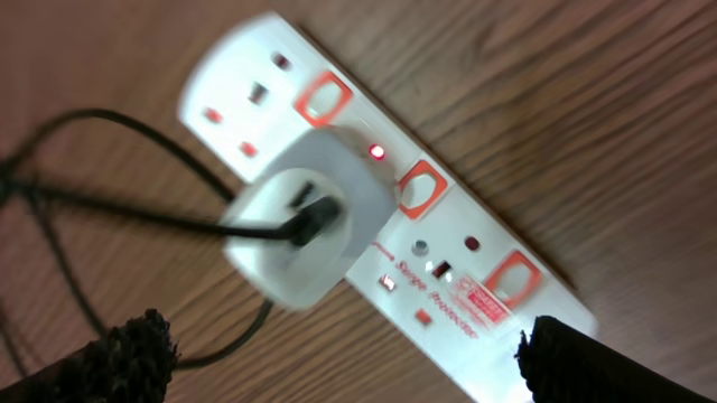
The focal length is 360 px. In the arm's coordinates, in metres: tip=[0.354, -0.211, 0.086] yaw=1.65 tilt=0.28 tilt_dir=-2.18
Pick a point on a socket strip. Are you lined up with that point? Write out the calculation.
Socket strip: at (446, 273)
Going straight down, the gripper lands at: (389, 244)
Error right in the picture ≈ 0.025 m
Error up in the picture ≈ -0.011 m
Picture right, in the arm's axes = (cos(yaw), sin(yaw)) = (cos(1.65), sin(1.65)) = (-0.079, 0.997)
Picture up, in the arm's axes = (-sin(yaw), cos(yaw)) = (-0.997, -0.079)
Move = error right · picture right + error up · picture up = 0.025 · (-0.079, 0.997) + (-0.011) · (-0.997, -0.079) = (0.009, 0.026) m
New position = tip + move = (0.354, -0.211) + (0.009, 0.026) = (0.363, -0.185) m
Distance to move = √(0.009² + 0.026²) = 0.028 m
Lined up (within 0.02 m)? 0.028 ≥ 0.02, so no
